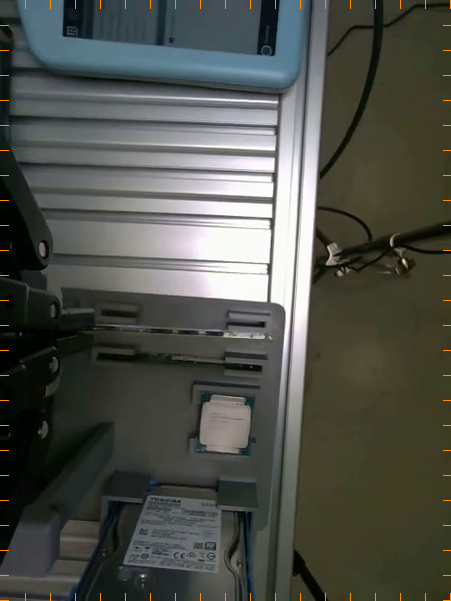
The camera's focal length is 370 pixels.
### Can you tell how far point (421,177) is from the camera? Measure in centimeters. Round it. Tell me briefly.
Point (421,177) lies at roughly 118 cm from the camera.

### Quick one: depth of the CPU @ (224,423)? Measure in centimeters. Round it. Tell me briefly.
In camera coordinates, the CPU @ (224,423) has a depth of 31 cm.

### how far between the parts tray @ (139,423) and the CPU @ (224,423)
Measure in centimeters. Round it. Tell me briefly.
Taking depth into account, the parts tray @ (139,423) and the CPU @ (224,423) are 8 cm apart.

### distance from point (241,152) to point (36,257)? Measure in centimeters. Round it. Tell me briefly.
The distance from point (241,152) to point (36,257) is 26 cm.

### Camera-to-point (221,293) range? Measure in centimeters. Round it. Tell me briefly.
Along the camera's viewing axis, point (221,293) is 33 cm out.

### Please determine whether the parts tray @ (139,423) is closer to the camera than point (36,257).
No.

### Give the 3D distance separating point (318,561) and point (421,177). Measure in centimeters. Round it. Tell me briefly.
Measured point to point, point (318,561) and point (421,177) are 133 cm apart.

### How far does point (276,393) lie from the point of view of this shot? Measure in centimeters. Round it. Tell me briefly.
Point (276,393) is at a depth of 32 cm.

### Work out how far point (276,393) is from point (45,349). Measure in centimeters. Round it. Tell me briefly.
The direct distance between point (276,393) and point (45,349) works out to 25 cm.

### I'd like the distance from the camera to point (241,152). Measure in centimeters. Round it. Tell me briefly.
Looking through the camera, point (241,152) is about 32 cm away.

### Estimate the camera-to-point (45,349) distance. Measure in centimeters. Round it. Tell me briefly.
Point (45,349) sits 11 cm from the camera.

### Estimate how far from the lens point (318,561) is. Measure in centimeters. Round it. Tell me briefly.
From the viewpoint of this photo, point (318,561) is 126 cm away.

